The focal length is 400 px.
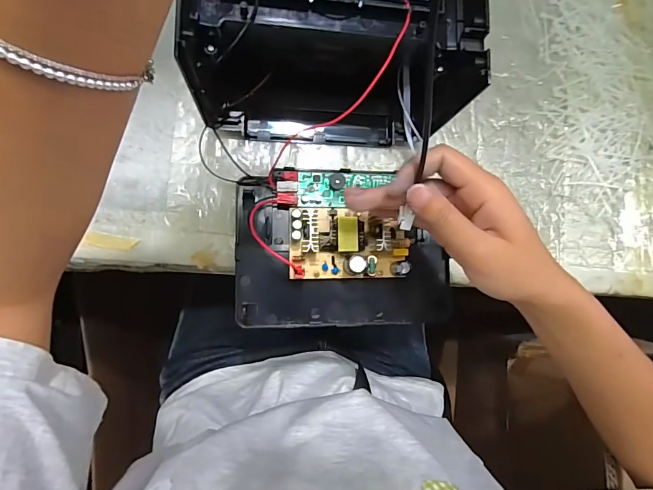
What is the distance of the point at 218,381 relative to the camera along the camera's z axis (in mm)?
475

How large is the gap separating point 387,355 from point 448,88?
1.139 feet

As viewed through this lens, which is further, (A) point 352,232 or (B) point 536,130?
(B) point 536,130

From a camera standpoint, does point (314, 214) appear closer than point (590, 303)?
No

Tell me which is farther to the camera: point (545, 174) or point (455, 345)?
point (455, 345)

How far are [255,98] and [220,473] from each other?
28.7cm

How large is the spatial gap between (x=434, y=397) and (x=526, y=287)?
0.28 metres

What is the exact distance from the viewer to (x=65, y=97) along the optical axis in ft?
0.47

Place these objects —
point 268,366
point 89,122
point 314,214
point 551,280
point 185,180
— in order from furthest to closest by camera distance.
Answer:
point 268,366 → point 185,180 → point 314,214 → point 551,280 → point 89,122

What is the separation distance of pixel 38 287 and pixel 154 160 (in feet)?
0.57

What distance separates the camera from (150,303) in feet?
2.32

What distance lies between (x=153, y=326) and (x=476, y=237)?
62.4cm

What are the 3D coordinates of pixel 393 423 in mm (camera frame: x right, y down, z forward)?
(55, 146, 329)

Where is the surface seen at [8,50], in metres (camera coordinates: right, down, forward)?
(-0.094, -0.057, 0.123)

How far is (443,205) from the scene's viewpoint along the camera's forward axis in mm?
252

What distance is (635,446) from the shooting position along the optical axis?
0.30m

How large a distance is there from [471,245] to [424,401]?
11.96 inches

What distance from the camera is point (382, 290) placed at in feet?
1.16

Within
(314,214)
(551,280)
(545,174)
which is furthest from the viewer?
(545,174)

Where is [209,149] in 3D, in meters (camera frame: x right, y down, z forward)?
(-0.102, -0.083, 0.357)

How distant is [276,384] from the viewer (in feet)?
1.41

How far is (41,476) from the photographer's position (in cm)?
19.8

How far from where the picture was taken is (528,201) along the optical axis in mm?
394
